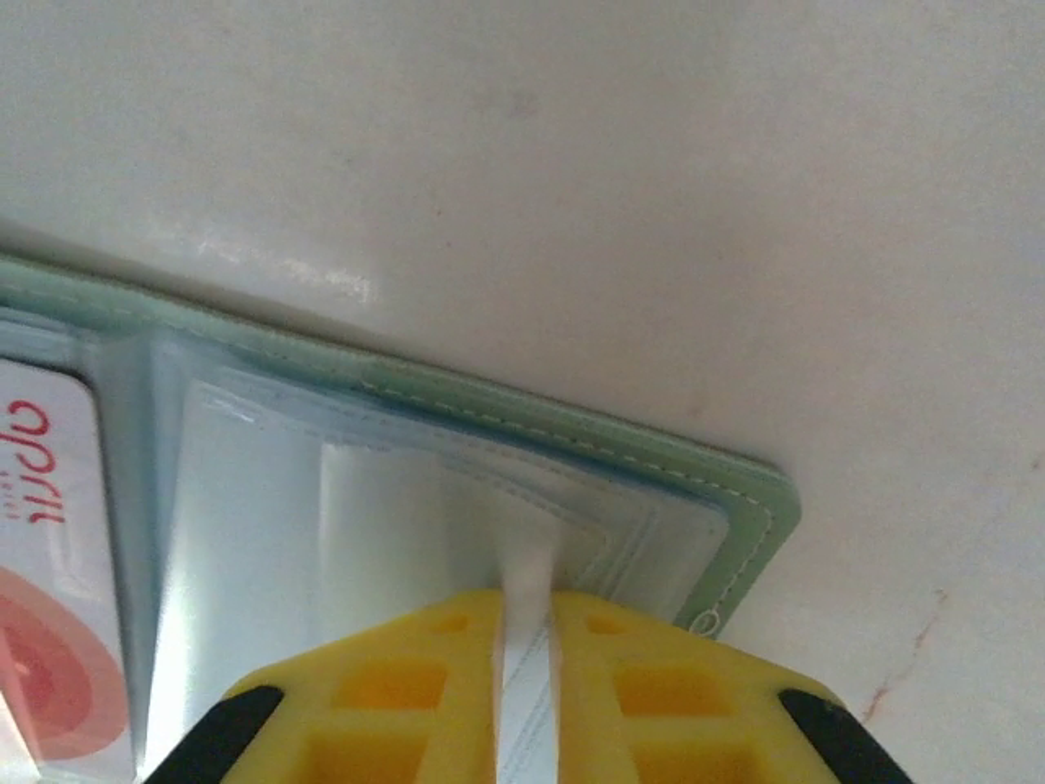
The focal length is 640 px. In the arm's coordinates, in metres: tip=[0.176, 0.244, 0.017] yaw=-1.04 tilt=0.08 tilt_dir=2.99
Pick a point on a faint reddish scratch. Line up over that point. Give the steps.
Faint reddish scratch: pixel (876, 703)
Going straight down, the gripper lands at: (528, 621)
Gap right in the picture ≈ 0.059 m
Gap up in the picture ≈ -0.023 m
Picture right, in the arm's axes = (cos(yaw), sin(yaw)) = (cos(-1.04), sin(-1.04)) = (0.506, -0.862)
Picture up, in the arm's axes = (-sin(yaw), cos(yaw)) = (0.862, 0.506)
Move = gap right × picture right + gap up × picture up = 0.059 × (0.506, -0.862) + (-0.023) × (0.862, 0.506) = (0.010, -0.062) m
Target = tip + move = (0.176, 0.244) + (0.010, -0.062) = (0.186, 0.182) m
Distance to move = √(0.010² + (-0.062)²) = 0.063 m
Already lined up (within 0.02 m)? 0.063 ≥ 0.02, so no
